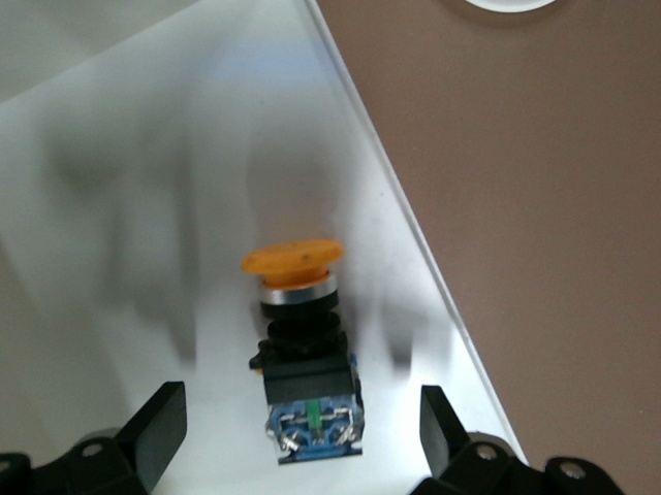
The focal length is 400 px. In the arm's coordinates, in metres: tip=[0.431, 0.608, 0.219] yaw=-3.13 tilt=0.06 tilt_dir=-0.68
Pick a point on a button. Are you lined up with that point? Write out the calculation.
Button: pixel (300, 330)
Where the gripper would land: (306, 394)
Gap right in the image ≈ -0.001 m
Gap up in the image ≈ 0.031 m
Image right, in the arm's axes = (cos(yaw), sin(yaw)) = (cos(-3.13), sin(-3.13)) = (-1.000, -0.012)
Image up, in the arm's axes = (-sin(yaw), cos(yaw)) = (0.012, -1.000)
Move = gap right * image right + gap up * image up = -0.001 * (-1.000, -0.012) + 0.031 * (0.012, -1.000) = (0.001, -0.031) m
New position = tip + move = (0.431, 0.608) + (0.001, -0.031) = (0.432, 0.577) m
Length of the move = sqrt(0.001^2 + (-0.031)^2) = 0.031 m
Lined up (within 0.02 m)? 0.031 >= 0.02, so no
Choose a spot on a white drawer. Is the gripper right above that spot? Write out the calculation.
White drawer: pixel (124, 206)
Where the gripper would land: (306, 394)
Gap right in the image ≈ -0.080 m
Gap up in the image ≈ 0.078 m
Image right, in the arm's axes = (cos(yaw), sin(yaw)) = (cos(-3.13), sin(-3.13)) = (-1.000, -0.012)
Image up, in the arm's axes = (-sin(yaw), cos(yaw)) = (0.012, -1.000)
Move = gap right * image right + gap up * image up = -0.080 * (-1.000, -0.012) + 0.078 * (0.012, -1.000) = (0.081, -0.077) m
New position = tip + move = (0.431, 0.608) + (0.081, -0.077) = (0.512, 0.531) m
Length of the move = sqrt(0.081^2 + (-0.077)^2) = 0.112 m
Lined up (within 0.02 m)? 0.112 >= 0.02, so no
